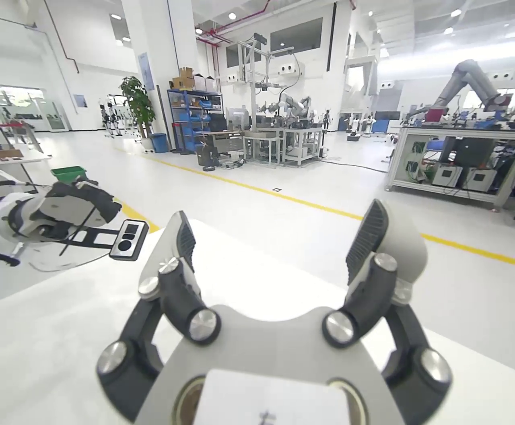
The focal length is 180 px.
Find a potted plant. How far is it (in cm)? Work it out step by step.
Position in the image: (140, 105)
Endpoints: (133, 114), (151, 106)
Size in pixels = √((151 − 133)² + (114 − 106)²) = 20 px
Actual size ≈ 49.7 cm
Distance from the camera = focal length × actual size / size in pixels = 180 × 49.7 / 20 = 447.3 cm
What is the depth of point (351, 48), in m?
5.25
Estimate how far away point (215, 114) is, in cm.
450.7
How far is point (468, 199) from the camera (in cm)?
256.9
